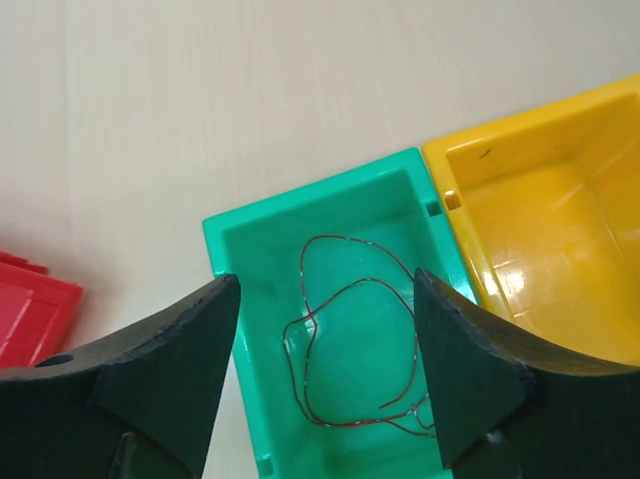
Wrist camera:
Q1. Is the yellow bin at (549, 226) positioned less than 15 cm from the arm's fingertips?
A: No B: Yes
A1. A

